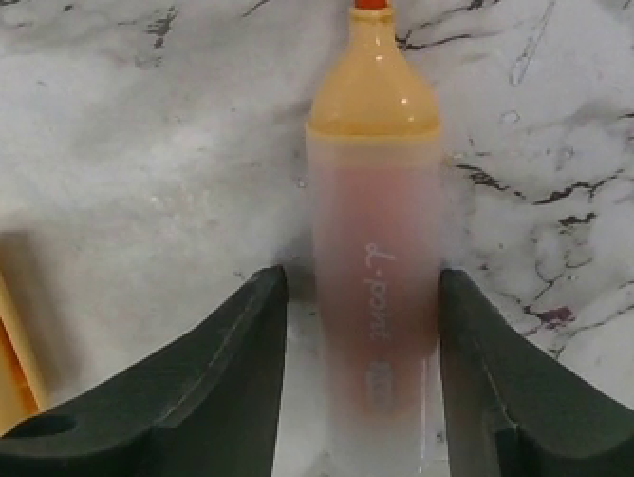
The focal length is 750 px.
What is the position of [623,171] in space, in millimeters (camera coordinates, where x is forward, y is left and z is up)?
(136, -58, 13)

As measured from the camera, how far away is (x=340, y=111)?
125 mm

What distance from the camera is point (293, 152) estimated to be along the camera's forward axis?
0.461 feet

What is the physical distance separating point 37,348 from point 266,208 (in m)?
0.062

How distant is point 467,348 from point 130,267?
0.079m

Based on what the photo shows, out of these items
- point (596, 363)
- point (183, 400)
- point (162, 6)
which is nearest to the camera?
point (183, 400)

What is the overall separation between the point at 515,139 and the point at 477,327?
43mm

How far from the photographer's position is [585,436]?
6.9 centimetres

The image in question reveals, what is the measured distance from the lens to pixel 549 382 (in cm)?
8.7

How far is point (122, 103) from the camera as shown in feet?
0.457

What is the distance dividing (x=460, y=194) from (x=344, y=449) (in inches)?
2.43

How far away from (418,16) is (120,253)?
0.248ft

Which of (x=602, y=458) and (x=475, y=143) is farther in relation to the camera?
(x=475, y=143)

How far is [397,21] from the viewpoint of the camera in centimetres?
12.7

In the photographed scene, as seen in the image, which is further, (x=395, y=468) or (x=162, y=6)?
(x=395, y=468)

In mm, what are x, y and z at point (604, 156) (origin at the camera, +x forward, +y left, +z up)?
(135, -54, 15)

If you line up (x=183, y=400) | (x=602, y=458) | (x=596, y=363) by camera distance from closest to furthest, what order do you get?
(x=602, y=458) < (x=183, y=400) < (x=596, y=363)

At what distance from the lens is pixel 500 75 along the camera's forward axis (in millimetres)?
129

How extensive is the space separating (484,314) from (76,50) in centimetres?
8.5

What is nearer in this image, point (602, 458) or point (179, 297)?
point (602, 458)

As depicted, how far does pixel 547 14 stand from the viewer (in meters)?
0.123

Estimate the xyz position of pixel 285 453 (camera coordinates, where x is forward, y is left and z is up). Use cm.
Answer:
(17.7, 0.7, -4.9)

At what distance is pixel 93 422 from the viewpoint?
0.257 ft
